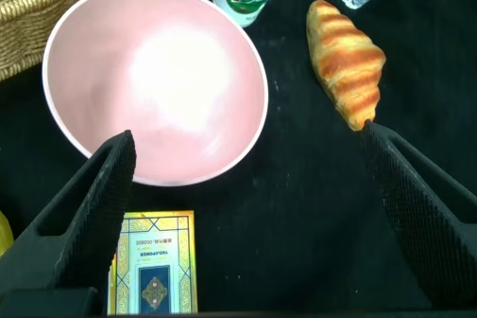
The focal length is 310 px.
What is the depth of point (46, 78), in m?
0.178
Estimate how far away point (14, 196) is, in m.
0.212
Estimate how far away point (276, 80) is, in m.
0.323
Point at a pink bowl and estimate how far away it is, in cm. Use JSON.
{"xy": [154, 68], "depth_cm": 26.3}
